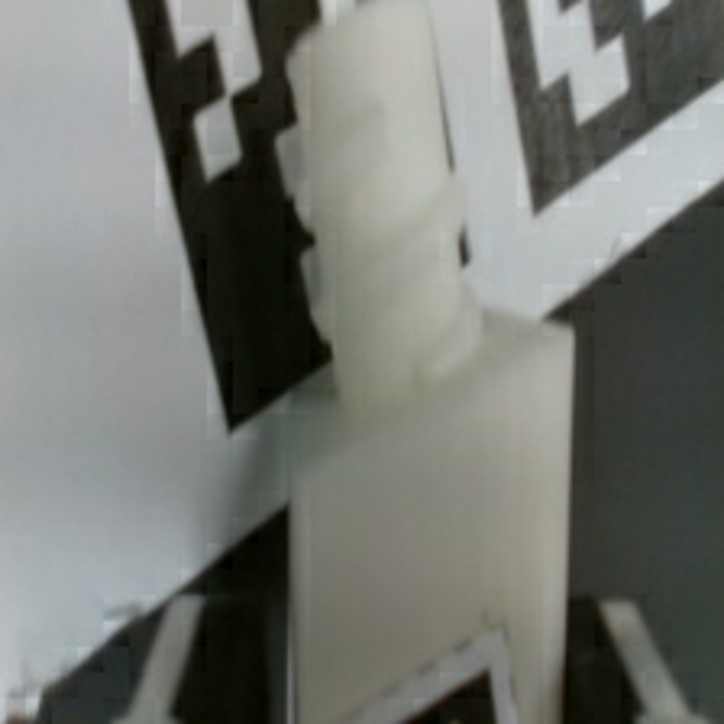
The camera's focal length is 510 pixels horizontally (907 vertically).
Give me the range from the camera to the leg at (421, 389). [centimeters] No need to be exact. 6 centimeters.
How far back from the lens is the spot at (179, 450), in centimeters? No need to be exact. 9 centimeters.
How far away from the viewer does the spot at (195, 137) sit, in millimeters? 87 millimeters.
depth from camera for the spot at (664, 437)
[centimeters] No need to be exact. 11 centimeters.
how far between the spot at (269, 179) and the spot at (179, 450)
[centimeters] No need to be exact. 3 centimeters.
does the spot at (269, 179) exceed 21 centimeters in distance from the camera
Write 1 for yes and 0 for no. 0
